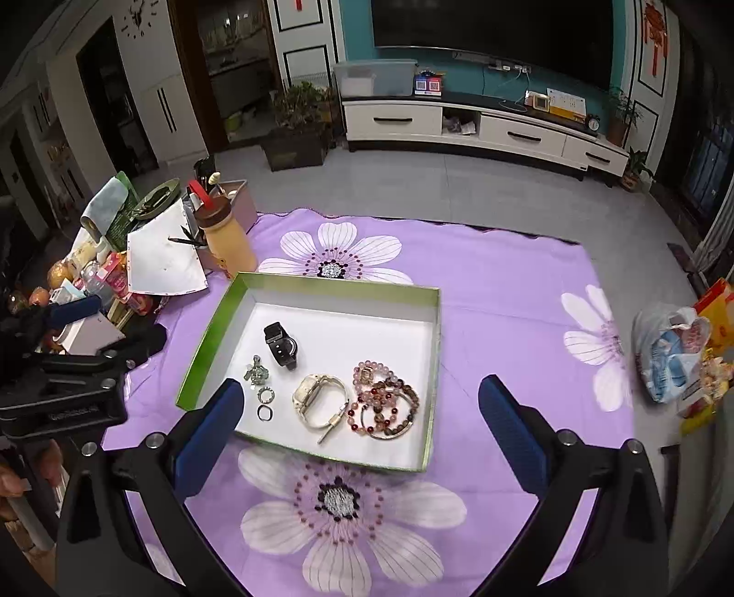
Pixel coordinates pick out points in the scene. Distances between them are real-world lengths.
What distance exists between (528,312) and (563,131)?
1699 mm

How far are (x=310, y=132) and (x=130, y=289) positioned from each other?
5.123 feet

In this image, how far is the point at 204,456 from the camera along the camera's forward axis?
0.248ft

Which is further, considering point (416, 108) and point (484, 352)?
point (416, 108)

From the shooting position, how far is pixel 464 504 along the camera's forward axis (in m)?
0.232

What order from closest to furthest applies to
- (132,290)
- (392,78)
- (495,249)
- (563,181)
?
1. (132,290)
2. (495,249)
3. (392,78)
4. (563,181)

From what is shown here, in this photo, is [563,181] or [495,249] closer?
[495,249]

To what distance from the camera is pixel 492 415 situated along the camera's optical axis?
0.101 meters

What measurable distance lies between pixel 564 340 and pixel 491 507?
254 mm

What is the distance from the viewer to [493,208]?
126.1 centimetres

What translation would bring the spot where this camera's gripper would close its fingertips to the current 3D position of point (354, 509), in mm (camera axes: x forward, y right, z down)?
(114, -10, 192)

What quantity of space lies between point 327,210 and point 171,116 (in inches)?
83.57

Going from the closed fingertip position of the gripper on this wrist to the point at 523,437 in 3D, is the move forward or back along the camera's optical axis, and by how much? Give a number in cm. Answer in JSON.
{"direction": "back", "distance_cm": 5.5}

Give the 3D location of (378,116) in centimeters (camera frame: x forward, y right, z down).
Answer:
(146.1, 9.1, -110.7)

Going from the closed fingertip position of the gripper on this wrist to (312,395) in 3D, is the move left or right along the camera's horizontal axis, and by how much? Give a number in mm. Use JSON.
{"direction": "left", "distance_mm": 61}

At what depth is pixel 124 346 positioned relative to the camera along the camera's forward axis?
0.107 metres

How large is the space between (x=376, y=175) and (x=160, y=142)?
240.4cm

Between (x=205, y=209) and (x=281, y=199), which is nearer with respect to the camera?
(x=205, y=209)

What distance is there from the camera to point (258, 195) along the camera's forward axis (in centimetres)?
151.5

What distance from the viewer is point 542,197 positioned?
1.319 m

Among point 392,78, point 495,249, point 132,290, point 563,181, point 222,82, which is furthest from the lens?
point 222,82

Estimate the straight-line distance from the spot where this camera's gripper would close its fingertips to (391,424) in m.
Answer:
0.202

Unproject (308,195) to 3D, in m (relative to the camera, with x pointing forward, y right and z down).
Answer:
(1.446, -0.300, -0.560)

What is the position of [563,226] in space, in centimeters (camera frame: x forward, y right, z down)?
(116.7, 104.1, -37.7)

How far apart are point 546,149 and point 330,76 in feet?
5.014

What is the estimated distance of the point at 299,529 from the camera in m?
0.228

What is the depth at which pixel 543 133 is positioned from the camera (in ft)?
4.181
